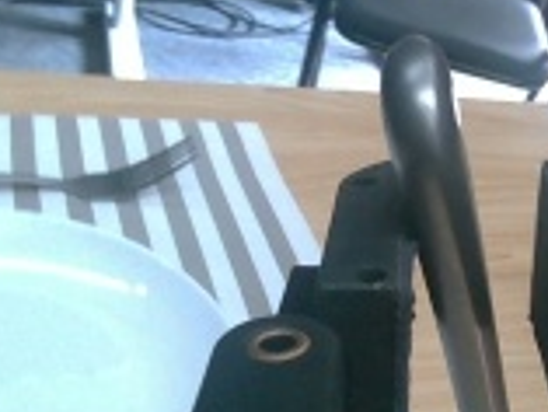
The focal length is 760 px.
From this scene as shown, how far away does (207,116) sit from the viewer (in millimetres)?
482

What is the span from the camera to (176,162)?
425 mm

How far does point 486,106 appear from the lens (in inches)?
22.63

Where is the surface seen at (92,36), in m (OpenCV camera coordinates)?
(-0.429, -0.413, 1.943)

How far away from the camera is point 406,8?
123.0 centimetres

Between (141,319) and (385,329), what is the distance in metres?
0.258

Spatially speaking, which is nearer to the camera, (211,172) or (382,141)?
(211,172)

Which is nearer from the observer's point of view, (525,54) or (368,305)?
(368,305)

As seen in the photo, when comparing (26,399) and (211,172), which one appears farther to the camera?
(211,172)

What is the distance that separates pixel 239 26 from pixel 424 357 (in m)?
1.924

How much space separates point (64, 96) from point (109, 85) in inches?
1.22

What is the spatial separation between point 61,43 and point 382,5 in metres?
0.940

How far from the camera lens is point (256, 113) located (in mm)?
497

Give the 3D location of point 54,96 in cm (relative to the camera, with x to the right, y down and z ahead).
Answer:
(-12.5, -6.4, 46.9)

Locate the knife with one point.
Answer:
(458, 291)

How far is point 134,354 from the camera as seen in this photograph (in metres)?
0.310

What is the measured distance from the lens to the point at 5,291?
32.7 centimetres

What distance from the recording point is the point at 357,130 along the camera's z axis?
50.5 centimetres
